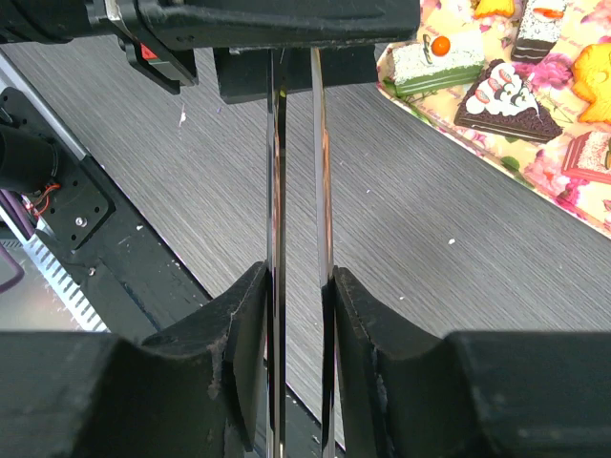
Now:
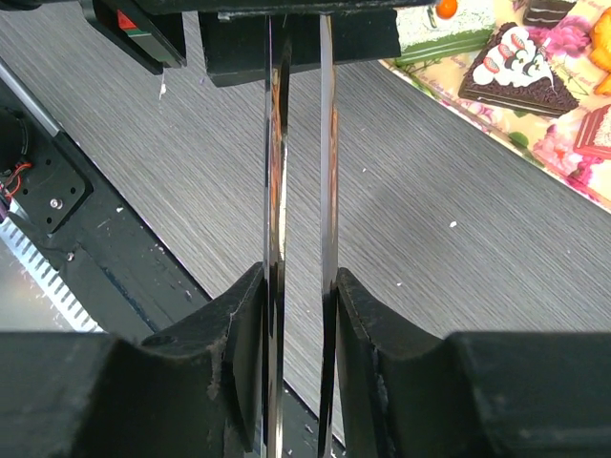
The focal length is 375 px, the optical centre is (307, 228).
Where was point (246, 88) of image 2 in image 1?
[259, 115]
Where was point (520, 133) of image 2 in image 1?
[512, 157]
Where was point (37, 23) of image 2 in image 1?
[71, 59]
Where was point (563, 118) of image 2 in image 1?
[551, 144]
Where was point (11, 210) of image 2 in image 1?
[38, 227]
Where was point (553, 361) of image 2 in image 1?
on the gripper
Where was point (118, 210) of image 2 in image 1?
[138, 228]
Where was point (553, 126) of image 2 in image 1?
[541, 151]
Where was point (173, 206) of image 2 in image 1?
[189, 224]
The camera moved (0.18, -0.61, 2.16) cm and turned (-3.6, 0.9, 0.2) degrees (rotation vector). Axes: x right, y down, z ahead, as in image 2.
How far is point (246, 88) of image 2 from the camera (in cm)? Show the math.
Match in image 1: (259, 115)
Lens distortion: small
Without the rotation = (259, 115) rotated by (3.6, -0.9, -0.2) degrees = (251, 89)
Shift in x = 251 − 246 = 5 px, too small to triangulate
Depth ≈ 31.9 cm
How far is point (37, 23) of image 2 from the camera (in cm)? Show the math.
Match in image 1: (71, 59)
Lens distortion: small
Without the rotation = (71, 59) rotated by (3.6, -0.9, -0.2) degrees = (54, 29)
Shift in x = 54 − 37 = 17 px
Pixels from centre = 54 − 307 = -253 px
Depth = (focal length × move right − pixels from centre × move ahead) ÷ shift = (375 × 0.18 − (-253) × 2.16) ÷ 17 = (67.5 − (-546.48)) ÷ 17 = 613.98 ÷ 17 = 36.1 cm
